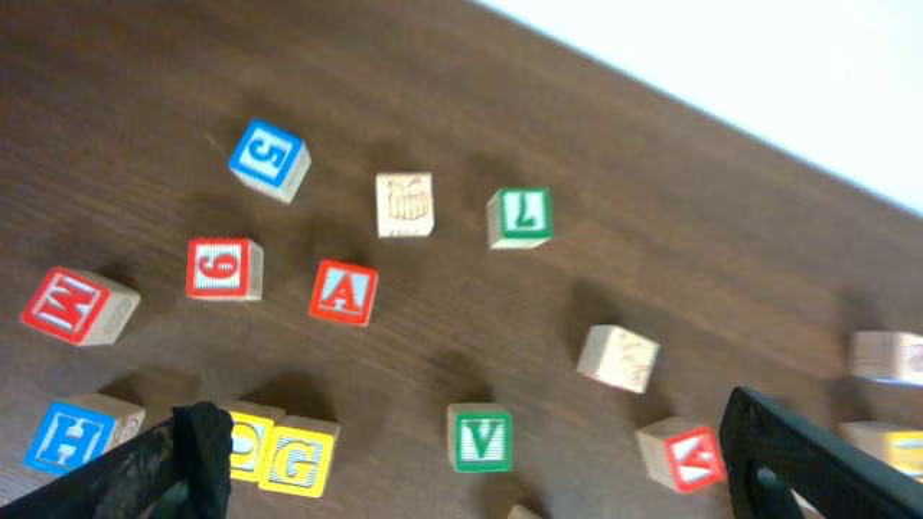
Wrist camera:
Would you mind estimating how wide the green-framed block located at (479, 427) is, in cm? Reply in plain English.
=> Best guess: 3.4 cm.
